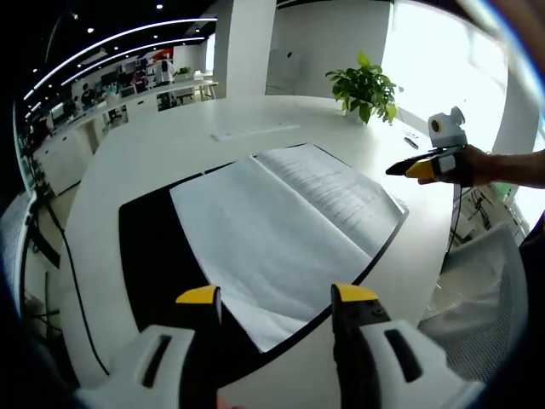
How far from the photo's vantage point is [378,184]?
13.46 inches

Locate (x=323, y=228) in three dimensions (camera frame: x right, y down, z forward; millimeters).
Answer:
(68, 35, 246)

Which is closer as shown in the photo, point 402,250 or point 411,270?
point 411,270

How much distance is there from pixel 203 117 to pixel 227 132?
225 mm

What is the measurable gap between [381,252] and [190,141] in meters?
0.509

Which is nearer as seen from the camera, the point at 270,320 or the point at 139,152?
the point at 270,320

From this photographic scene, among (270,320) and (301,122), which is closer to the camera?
(270,320)

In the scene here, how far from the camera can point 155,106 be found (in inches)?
60.99

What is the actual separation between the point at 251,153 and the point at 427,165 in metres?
0.354

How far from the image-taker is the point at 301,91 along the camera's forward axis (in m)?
2.691

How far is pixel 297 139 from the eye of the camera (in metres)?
0.492

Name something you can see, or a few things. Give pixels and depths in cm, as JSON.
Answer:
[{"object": "potted plant", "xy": [366, 85], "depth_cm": 61.7}]

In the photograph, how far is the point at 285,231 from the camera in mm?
241

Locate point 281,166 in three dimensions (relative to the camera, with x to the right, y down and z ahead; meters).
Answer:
(0.012, -0.073, 0.344)

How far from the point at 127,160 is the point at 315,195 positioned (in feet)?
1.593

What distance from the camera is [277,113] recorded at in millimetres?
683

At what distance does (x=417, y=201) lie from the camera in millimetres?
342

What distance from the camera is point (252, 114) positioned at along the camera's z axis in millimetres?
643
